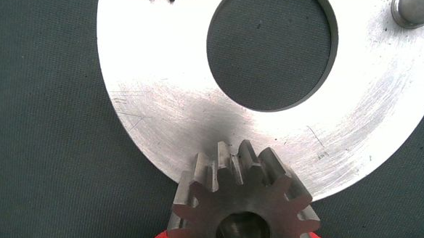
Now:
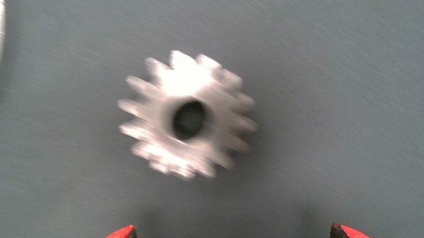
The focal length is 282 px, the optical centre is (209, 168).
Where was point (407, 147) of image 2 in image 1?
out of view
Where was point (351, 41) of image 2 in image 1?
out of view
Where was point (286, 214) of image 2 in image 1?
out of view
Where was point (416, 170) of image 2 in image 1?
out of view
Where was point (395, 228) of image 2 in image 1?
out of view
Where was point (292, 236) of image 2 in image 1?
out of view
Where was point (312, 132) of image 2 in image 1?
out of view
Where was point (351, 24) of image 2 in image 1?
out of view
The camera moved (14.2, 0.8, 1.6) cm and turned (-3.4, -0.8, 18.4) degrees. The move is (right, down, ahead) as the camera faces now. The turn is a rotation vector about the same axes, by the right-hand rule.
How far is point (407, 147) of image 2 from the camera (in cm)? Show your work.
Match in image 1: out of view, so can't triangulate
Estimated depth ≈ 12.9 cm
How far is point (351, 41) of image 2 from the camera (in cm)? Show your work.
Match in image 1: out of view, so can't triangulate
Estimated depth ≈ 11.2 cm
